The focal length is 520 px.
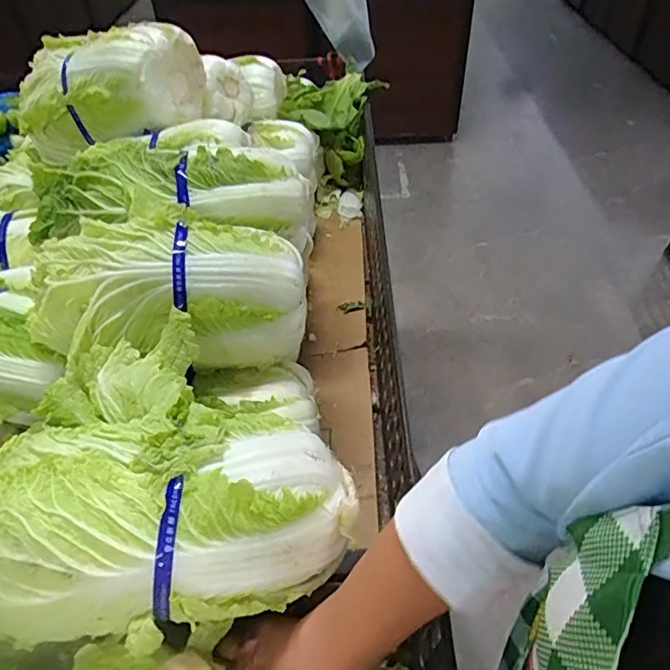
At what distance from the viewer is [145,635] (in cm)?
36.3

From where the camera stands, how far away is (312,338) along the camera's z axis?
0.800 metres

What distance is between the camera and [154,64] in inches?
31.90

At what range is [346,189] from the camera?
110.0cm

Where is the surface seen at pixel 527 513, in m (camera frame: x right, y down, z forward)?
(0.111, 0.102, 0.296)

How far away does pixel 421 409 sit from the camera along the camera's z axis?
1.534 metres

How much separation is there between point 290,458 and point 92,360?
0.765ft

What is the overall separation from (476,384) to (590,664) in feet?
5.376

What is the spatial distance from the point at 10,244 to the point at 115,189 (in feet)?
1.040

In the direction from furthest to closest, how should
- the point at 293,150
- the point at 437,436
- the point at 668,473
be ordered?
the point at 437,436 → the point at 293,150 → the point at 668,473

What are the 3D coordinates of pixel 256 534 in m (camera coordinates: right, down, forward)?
(-0.057, 0.145, 0.377)

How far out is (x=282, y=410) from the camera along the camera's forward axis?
21.21 inches

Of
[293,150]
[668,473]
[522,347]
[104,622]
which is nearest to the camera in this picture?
[668,473]

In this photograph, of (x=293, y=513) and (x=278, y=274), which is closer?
(x=293, y=513)

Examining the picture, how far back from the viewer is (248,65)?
108.3 centimetres

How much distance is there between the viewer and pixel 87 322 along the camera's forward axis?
1.658ft

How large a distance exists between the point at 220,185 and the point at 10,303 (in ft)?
0.909

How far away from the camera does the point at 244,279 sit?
20.54 inches

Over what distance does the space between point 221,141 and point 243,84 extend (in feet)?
0.996

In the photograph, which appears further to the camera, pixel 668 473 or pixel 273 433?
pixel 273 433

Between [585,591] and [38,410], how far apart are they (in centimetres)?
50.2

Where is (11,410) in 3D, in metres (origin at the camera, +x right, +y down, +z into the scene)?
(-0.360, 0.084, 0.578)

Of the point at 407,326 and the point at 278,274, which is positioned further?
the point at 407,326
